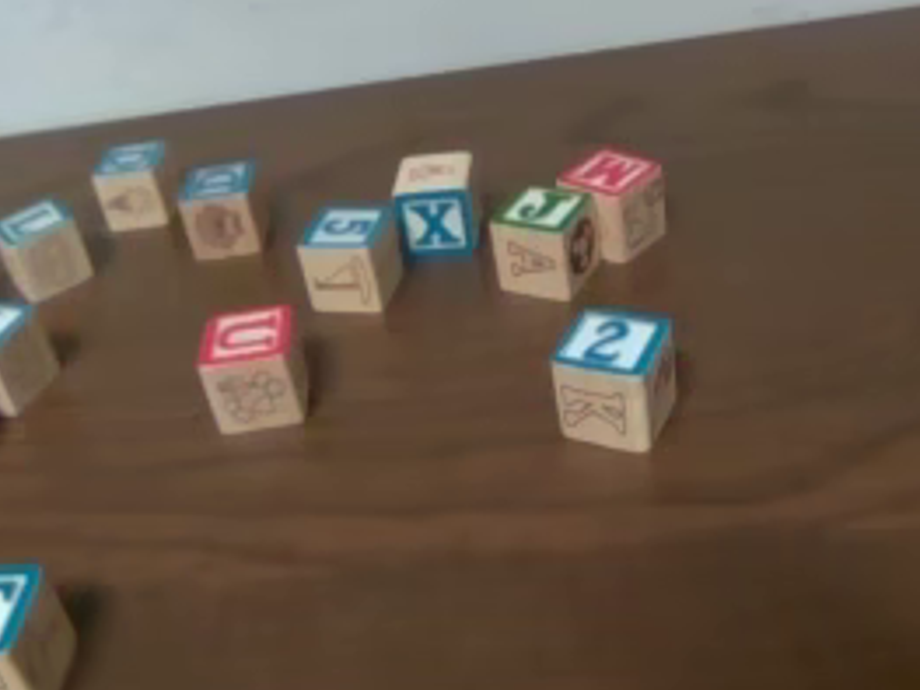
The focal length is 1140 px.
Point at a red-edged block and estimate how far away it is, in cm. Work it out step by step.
Pixel: (250, 334)
Edges: (205, 341), (292, 330)
Size in pixels = sqrt((292 - 205)^2 + (341 - 330)^2) = 88 px
Actual size ≈ 3.0 cm
Depth = focal length * actual size / size in pixels = 1140 * 3.0 / 88 = 38.9 cm
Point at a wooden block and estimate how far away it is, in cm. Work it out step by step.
Pixel: (613, 373)
Edges: (613, 313), (613, 446)
Size in pixels = 446 - 313 = 133 px
Actual size ≈ 4.1 cm
Depth = focal length * actual size / size in pixels = 1140 * 4.1 / 133 = 35.1 cm
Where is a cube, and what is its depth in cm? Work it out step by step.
Pixel: (351, 246)
Edges: (299, 259), (400, 259)
Size in pixels = 400 - 299 = 101 px
Actual size ≈ 3.9 cm
Depth = focal length * actual size / size in pixels = 1140 * 3.9 / 101 = 44.0 cm
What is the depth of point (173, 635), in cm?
32.1
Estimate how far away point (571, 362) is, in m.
0.342
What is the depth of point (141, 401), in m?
0.416
